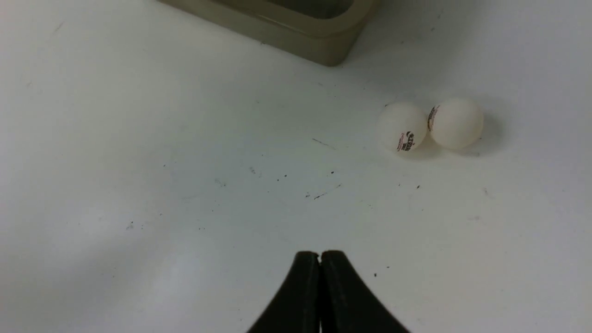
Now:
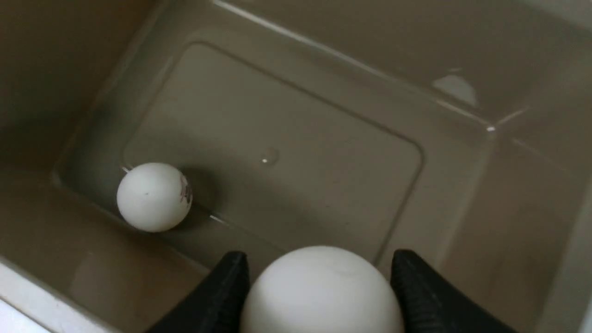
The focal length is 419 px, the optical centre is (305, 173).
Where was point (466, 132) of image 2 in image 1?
out of view
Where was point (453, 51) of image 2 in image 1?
out of view
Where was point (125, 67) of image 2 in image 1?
out of view
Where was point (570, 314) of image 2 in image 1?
out of view
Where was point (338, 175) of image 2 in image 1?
out of view
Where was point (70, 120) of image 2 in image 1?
out of view
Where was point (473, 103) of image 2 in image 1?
out of view
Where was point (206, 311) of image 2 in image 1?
on the gripper
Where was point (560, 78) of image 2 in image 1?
out of view
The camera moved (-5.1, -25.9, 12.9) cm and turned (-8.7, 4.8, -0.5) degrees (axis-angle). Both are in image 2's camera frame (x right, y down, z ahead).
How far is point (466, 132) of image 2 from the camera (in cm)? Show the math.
Match in image 1: out of view, so can't triangulate
Depth: about 26.4 cm
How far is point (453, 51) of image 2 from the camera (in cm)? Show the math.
Match in image 1: out of view, so can't triangulate
Depth: about 23.6 cm
